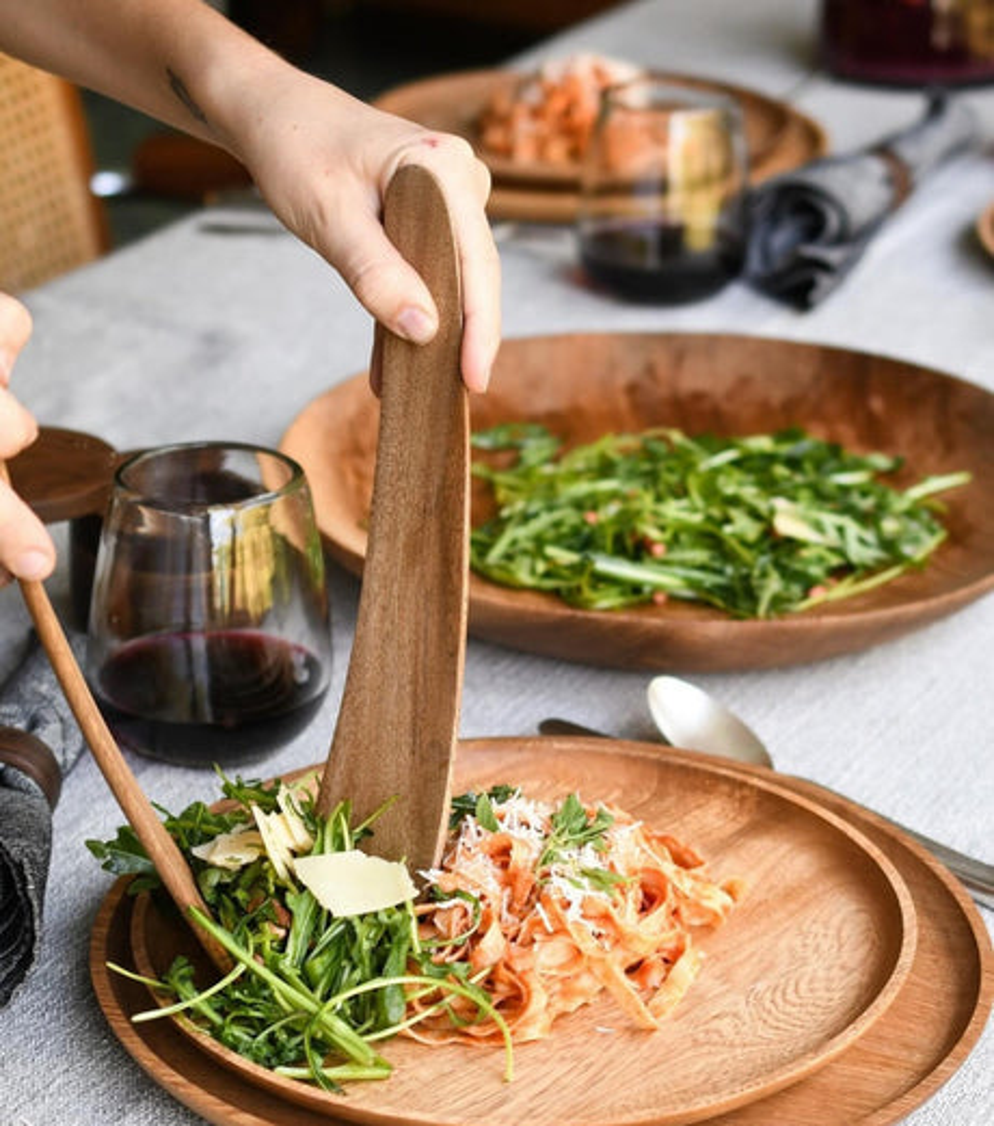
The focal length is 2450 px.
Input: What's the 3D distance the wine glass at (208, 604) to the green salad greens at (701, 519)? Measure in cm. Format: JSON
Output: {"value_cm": 26.1}
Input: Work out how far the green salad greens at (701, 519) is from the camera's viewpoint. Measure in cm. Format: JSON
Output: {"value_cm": 106.8}
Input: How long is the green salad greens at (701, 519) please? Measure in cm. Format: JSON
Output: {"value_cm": 20.5}
